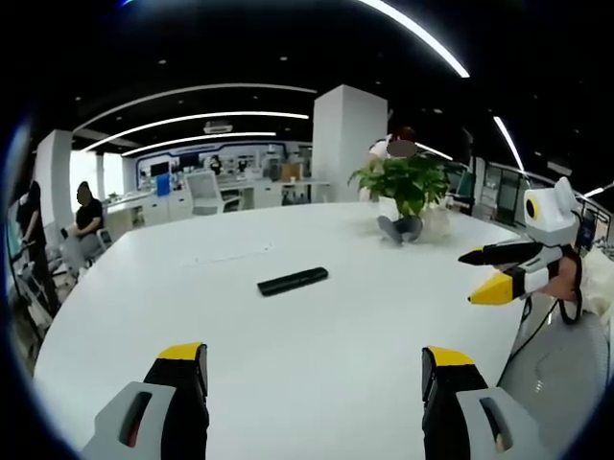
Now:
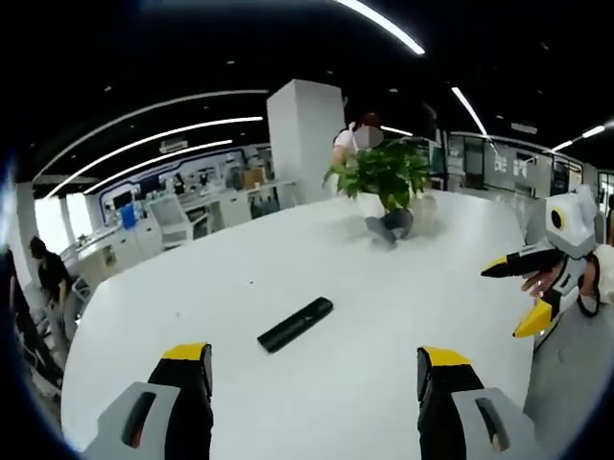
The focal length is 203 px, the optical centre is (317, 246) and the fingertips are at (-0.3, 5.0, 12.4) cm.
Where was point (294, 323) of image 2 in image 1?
[291, 279]
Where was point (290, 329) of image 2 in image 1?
[286, 282]
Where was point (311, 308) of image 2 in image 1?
[309, 272]
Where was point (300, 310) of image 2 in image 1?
[300, 272]
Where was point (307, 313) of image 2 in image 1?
[305, 275]
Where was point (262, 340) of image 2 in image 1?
[260, 286]
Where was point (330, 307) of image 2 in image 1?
[325, 275]
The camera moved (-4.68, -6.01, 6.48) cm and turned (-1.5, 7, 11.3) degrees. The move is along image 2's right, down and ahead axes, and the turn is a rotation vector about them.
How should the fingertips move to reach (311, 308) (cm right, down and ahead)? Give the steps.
Same point in image 1: (309, 272)
Lens distortion: small
With the camera's turn undone = (309, 272) rotated by (1.5, -7, -11.3) degrees = (289, 270)
Shift in y = 270 - 308 = -38 px
Pixels from centre = 270 - 246 = 24 px
Depth = (focal length × move down - pixels from centre × move ahead) / shift = (203 × (-6.01) - 24 × 6.48) / (-38) = (-1220.03 - 155.52) / (-38) = -1375.55 / (-38) = 36.2 cm
Right of the camera ≈ -1.2 cm
Down from the camera ≈ 11.5 cm
From the fingertips = (right, down, depth) - fingertips = (-1.2, 11.5, 36.2) - (-0.3, 5.0, 12.4) = (-0.9, 6.5, 23.8) cm
Is that point where the fingertips would close? no
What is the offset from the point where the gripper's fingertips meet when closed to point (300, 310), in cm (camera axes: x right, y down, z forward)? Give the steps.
Same point in image 1: (300, 272)
Lens distortion: small
With the camera's turn undone = (300, 272) rotated by (1.5, -7, -11.3) degrees = (280, 272)
Shift in y = 272 - 310 = -38 px
Pixels from centre = 272 - 246 = 26 px
Depth = (focal length × move down - pixels from centre × move ahead) / shift = (203 × (-6.01) - 26 × 6.48) / (-38) = (-1220.03 - 168.48) / (-38) = -1388.51 / (-38) = 36.5 cm
Right of the camera ≈ -3.2 cm
Down from the camera ≈ 12.2 cm
From the fingertips = (right, down, depth) - fingertips = (-3.2, 12.2, 36.5) - (-0.3, 5.0, 12.4) = (-2.9, 7.2, 24.1) cm
Is that point where the fingertips would close? no
